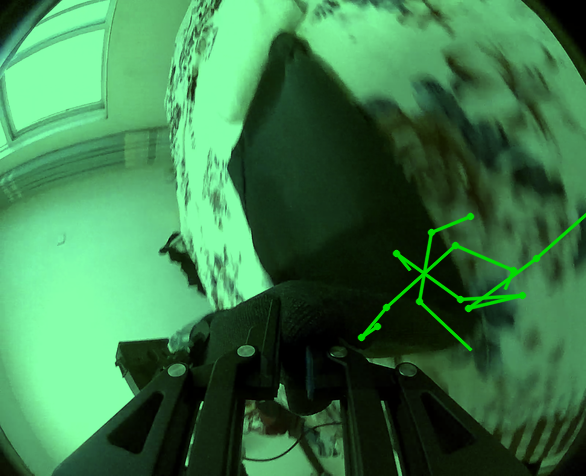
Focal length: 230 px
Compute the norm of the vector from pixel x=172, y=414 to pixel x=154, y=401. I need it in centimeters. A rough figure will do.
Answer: 1 cm
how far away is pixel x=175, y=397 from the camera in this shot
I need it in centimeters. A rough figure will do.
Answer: 5 cm
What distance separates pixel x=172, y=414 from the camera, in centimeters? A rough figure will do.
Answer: 4 cm
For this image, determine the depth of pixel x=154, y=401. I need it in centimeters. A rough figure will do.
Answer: 5 cm
